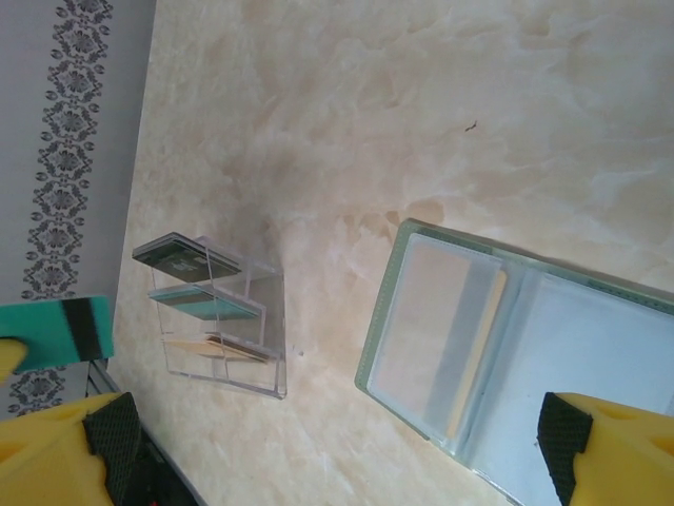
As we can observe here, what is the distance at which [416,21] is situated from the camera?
24.4 cm

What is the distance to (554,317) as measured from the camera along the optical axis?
17.3 centimetres

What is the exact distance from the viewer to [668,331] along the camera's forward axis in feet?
0.48

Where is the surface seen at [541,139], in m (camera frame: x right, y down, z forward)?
(0.093, -0.053, 0.186)

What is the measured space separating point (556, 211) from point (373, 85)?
14.4 cm

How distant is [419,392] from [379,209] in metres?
0.11

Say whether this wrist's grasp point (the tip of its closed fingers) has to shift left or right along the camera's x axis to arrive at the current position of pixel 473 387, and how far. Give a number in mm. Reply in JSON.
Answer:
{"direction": "right", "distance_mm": 64}

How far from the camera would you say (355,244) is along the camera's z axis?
26.7 centimetres

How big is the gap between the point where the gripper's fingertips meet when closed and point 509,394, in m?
0.12

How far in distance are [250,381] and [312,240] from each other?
0.434 ft

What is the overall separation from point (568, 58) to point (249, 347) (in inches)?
10.52

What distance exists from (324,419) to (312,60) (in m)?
0.26

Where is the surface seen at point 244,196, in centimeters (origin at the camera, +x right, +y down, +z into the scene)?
(-8.2, -5.4, 36.9)

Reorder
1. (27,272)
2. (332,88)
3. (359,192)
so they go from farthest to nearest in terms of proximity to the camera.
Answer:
(27,272) → (332,88) → (359,192)

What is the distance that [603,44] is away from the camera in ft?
0.56

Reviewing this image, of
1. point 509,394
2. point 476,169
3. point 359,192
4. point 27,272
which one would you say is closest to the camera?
point 509,394

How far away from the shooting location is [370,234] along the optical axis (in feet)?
0.84

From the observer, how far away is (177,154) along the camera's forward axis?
0.49 meters

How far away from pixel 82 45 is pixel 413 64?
601 mm

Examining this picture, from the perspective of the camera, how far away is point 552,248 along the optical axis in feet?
0.59

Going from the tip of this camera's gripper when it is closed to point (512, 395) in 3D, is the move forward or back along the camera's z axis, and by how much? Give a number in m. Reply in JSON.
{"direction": "forward", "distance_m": 0.088}

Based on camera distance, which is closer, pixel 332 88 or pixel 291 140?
pixel 332 88

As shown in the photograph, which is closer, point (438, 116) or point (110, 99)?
point (438, 116)

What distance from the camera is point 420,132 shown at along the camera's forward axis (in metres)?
0.24

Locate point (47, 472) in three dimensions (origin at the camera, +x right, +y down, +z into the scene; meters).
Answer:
(-0.047, 0.035, 0.067)

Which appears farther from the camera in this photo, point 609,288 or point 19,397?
point 19,397

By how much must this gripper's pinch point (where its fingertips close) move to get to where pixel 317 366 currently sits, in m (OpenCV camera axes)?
(-0.014, 0.039, 0.191)
